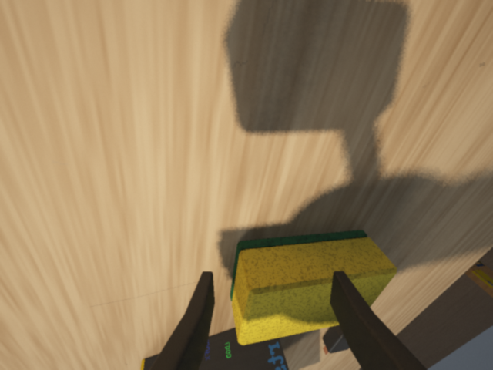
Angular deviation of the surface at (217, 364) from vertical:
0 deg
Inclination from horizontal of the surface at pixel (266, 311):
0 deg
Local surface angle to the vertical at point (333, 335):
0 deg
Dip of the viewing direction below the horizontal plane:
53 deg
